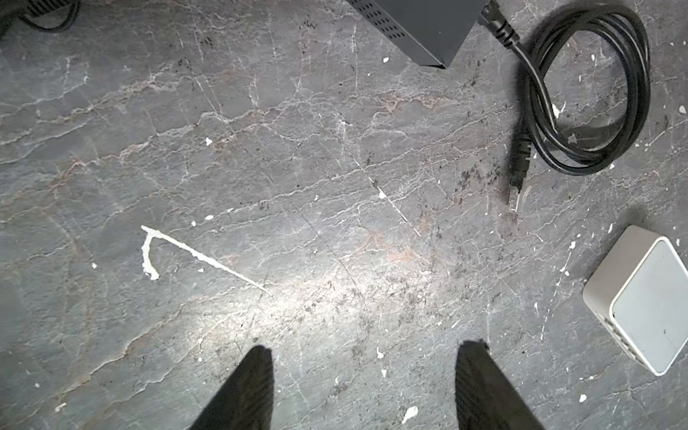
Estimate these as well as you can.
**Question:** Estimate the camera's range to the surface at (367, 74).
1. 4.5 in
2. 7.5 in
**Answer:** 2.

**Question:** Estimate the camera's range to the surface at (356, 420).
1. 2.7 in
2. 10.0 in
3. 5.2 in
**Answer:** 2.

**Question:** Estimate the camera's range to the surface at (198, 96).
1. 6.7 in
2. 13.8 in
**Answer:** 1.

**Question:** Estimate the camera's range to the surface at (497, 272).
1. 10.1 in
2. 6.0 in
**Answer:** 1.

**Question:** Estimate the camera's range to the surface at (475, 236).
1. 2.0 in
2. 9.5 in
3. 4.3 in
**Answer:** 2.

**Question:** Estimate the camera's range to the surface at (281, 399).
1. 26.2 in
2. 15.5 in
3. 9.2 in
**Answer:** 3.

